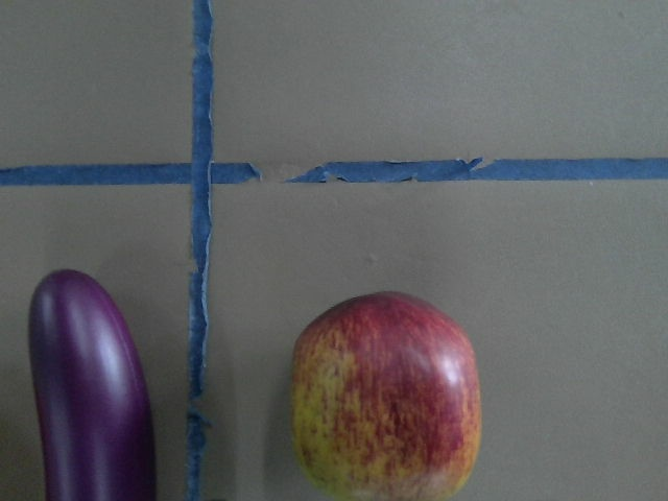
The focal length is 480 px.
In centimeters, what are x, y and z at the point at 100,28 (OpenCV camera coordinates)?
(-11.7, -11.0, 24.0)

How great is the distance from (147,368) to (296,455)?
0.316 ft

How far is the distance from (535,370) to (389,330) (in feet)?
0.329

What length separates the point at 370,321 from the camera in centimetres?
16.4

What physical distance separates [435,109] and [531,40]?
58mm

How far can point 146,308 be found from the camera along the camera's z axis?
22.8 cm

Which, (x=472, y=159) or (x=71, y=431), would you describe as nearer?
(x=71, y=431)

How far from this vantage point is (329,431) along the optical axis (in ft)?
0.505

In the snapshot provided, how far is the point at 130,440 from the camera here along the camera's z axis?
19.7 cm

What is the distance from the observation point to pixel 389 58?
0.234 meters

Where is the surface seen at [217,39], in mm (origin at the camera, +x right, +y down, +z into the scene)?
(-58, -103, 237)

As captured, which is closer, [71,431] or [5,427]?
[71,431]

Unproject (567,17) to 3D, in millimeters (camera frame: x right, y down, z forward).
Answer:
(112, -112, 233)

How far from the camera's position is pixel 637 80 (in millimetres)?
230

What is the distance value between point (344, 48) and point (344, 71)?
0.012 metres

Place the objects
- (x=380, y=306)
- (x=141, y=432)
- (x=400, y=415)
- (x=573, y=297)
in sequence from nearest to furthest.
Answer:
(x=400, y=415) < (x=380, y=306) < (x=141, y=432) < (x=573, y=297)

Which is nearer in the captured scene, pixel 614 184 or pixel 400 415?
pixel 400 415

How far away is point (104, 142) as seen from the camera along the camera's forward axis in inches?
9.25

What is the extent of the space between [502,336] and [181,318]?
0.150 metres

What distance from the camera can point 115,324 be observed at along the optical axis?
205 millimetres

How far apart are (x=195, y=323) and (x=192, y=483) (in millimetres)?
73

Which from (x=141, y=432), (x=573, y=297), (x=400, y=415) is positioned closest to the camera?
(x=400, y=415)

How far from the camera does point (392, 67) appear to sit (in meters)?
0.234
